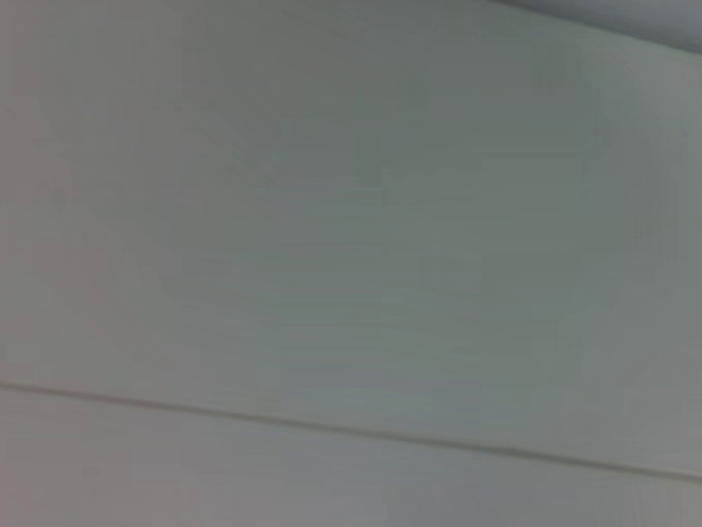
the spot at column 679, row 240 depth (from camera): 56.2 centimeters
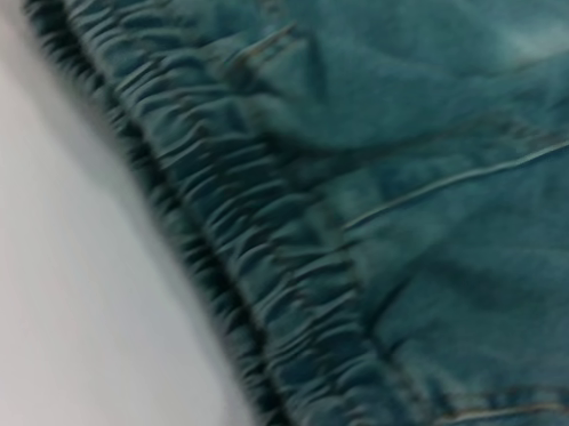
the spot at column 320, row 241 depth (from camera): 25.4 centimeters
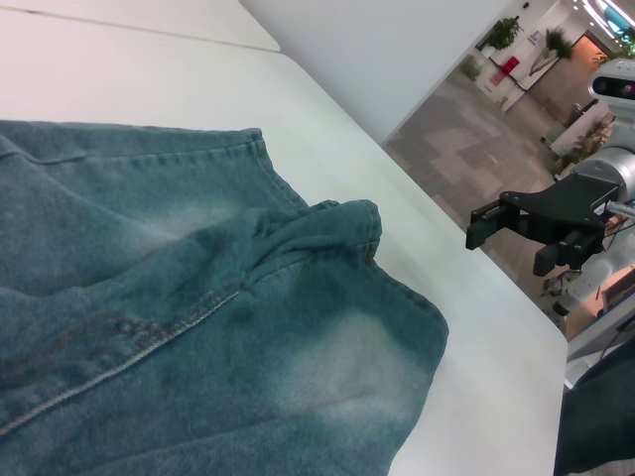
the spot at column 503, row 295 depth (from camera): 78.3 centimeters
